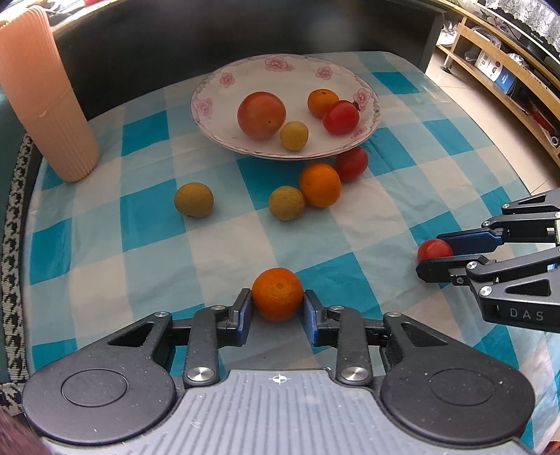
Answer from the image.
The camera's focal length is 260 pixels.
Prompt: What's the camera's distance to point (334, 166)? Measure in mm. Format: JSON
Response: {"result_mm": 211}

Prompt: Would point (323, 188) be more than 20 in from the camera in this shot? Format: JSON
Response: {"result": false}

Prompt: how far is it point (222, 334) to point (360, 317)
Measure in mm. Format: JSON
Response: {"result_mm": 57}

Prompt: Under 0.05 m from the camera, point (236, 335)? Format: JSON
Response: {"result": false}

